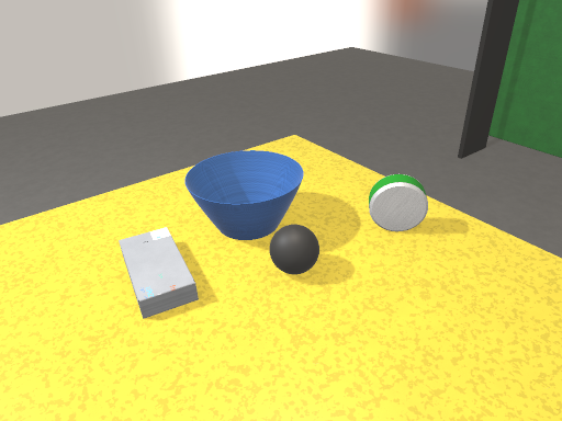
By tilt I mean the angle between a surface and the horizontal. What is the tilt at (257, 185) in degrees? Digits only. 64
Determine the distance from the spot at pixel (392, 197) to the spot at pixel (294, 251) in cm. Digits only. 18.2
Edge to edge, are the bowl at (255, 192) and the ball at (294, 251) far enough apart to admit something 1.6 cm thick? Yes.
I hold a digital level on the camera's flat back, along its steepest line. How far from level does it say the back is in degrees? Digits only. 59
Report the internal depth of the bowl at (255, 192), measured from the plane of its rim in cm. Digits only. 8.0
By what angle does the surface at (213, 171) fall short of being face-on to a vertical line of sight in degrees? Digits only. 67
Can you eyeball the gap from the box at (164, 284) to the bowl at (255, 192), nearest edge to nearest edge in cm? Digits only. 5.7
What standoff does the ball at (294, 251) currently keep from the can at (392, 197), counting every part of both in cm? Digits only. 11.2
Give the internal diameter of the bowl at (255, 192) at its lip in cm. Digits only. 17.5
